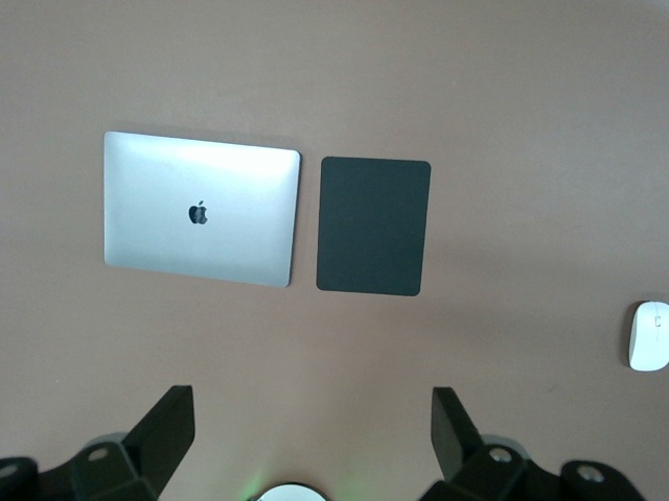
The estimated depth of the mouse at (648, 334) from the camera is 61 centimeters.
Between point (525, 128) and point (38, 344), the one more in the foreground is point (525, 128).
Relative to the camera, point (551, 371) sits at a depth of 65 centimeters.
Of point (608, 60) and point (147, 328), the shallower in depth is point (608, 60).
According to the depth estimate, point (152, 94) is 61 centimeters from the camera.
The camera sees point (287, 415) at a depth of 69 centimeters.
